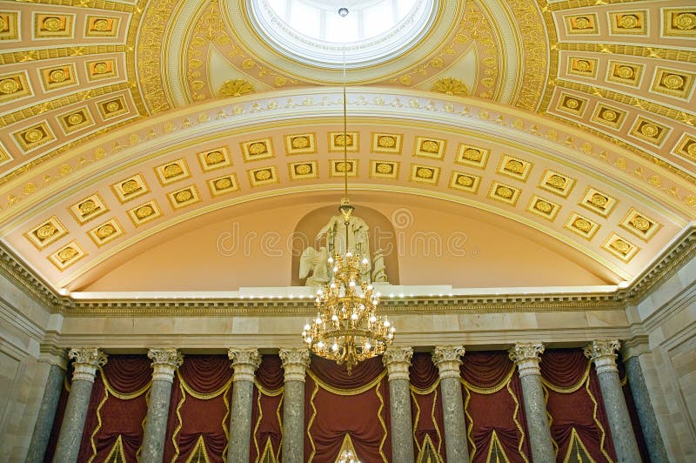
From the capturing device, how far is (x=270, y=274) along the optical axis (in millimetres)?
13320

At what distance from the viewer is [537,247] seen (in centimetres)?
1359

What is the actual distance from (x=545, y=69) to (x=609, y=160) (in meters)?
2.41

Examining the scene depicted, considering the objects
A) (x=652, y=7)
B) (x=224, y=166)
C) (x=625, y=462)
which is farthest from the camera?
(x=224, y=166)

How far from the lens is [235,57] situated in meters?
10.8

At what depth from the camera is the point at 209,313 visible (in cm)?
1244

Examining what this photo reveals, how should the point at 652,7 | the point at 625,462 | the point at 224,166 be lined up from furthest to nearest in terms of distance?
the point at 224,166
the point at 625,462
the point at 652,7

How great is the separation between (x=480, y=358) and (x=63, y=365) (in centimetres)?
904

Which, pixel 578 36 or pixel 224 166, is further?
pixel 224 166

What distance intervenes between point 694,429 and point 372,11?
1006cm

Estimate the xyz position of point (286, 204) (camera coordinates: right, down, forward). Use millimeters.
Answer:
(-1544, -690, 14172)

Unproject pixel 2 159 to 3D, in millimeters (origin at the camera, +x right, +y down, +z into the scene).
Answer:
(-6110, -1268, 9945)

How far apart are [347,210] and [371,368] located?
15.4 ft

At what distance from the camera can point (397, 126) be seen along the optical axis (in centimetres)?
1203

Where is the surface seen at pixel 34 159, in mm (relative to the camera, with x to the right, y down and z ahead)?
(-5833, -1335, 10469)

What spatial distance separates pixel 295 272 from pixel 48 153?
5.76 meters

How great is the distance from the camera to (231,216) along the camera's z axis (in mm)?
14016

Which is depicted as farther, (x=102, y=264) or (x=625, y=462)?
(x=102, y=264)

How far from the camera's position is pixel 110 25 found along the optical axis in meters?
9.25

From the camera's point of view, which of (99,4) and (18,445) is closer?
(99,4)

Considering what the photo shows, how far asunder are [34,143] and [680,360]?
1262 centimetres

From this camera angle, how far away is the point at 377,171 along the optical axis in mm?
13492

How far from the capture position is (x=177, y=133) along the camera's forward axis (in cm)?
1170
